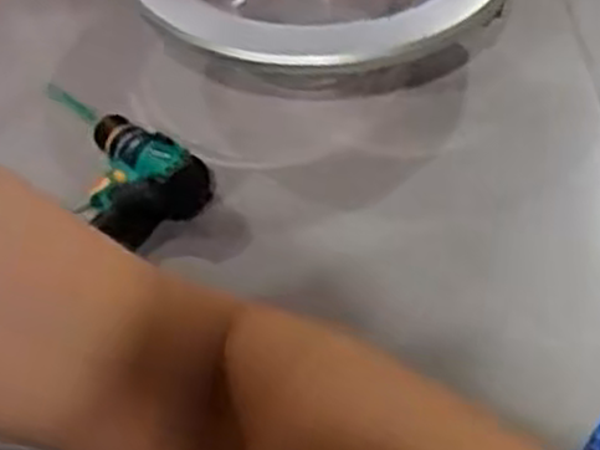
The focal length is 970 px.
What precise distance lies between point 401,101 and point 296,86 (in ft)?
0.404

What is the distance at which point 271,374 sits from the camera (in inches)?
12.56

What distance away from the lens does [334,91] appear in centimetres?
110.2

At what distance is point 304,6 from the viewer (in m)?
1.211

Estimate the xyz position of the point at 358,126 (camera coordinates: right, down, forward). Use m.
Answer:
(0.064, -0.108, 1.061)

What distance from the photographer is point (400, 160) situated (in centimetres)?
100.8

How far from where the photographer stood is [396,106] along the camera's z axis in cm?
107.4

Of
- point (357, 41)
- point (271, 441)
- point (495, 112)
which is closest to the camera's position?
point (271, 441)

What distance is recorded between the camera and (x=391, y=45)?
932 mm

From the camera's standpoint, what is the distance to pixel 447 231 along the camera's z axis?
96.9cm

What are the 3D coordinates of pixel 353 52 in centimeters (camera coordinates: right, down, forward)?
(5.1, -16.6, 93.2)

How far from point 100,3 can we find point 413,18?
17.00 inches

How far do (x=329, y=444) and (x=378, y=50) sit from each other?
27.32 inches

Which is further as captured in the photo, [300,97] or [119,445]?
[300,97]

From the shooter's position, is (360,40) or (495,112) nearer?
(360,40)

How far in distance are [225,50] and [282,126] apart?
0.134 metres

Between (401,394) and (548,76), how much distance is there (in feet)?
2.859

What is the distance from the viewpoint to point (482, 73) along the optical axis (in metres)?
1.115

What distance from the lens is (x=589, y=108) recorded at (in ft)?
3.521

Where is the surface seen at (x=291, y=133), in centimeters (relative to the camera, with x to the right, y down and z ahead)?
(-0.9, -9.9, 105.2)

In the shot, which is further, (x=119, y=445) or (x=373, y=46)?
(x=373, y=46)

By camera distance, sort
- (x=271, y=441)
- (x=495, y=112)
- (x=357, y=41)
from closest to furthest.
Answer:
1. (x=271, y=441)
2. (x=357, y=41)
3. (x=495, y=112)

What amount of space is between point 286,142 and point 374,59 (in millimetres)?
157
